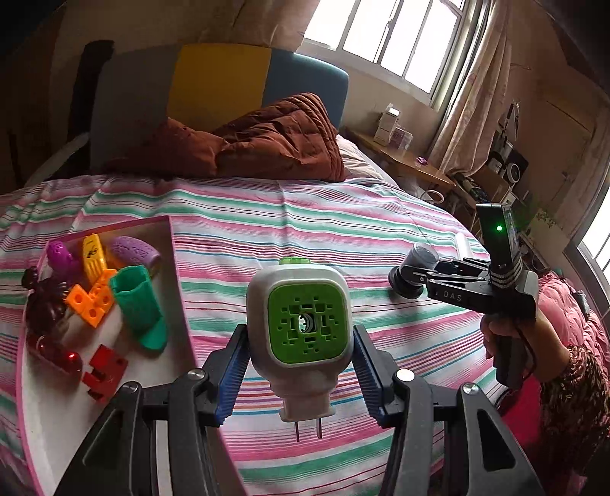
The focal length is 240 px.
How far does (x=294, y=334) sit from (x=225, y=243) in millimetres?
219

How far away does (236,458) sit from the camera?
0.12 metres

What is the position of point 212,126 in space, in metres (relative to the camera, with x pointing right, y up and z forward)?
(-0.342, 0.548, 0.757)

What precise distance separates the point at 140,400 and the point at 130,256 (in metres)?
0.19

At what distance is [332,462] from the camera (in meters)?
0.14

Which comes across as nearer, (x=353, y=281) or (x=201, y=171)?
(x=353, y=281)

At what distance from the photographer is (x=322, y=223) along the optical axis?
15.28 inches

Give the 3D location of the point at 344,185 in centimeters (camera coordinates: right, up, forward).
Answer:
(10.4, 18.8, 51.2)

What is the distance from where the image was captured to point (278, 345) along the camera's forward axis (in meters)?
0.09

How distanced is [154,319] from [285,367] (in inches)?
5.76

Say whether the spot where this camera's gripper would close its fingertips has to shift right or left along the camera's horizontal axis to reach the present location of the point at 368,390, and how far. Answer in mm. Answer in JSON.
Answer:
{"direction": "right", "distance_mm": 27}

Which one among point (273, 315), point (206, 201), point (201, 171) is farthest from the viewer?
point (201, 171)

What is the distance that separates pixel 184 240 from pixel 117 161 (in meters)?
0.29

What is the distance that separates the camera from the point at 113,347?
0.15 meters

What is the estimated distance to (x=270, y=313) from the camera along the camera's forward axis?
0.10m

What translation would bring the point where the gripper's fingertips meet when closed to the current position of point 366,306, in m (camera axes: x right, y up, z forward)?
(0.084, -0.014, 0.150)

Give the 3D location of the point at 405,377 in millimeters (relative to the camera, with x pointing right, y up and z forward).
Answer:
(38, -40, 71)

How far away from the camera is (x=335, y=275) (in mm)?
107

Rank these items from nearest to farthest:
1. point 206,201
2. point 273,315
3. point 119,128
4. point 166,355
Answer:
point 273,315
point 166,355
point 206,201
point 119,128

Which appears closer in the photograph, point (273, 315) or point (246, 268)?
point (273, 315)

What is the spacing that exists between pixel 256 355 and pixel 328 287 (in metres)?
0.04

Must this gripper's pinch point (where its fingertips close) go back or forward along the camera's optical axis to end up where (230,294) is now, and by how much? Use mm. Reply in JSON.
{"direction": "forward", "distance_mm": 106}

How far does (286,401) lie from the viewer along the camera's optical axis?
95 mm

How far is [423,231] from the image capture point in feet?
1.63

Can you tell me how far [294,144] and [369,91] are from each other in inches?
41.58

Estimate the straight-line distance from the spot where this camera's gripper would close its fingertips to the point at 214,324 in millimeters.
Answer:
110

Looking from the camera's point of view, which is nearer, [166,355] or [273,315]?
[273,315]
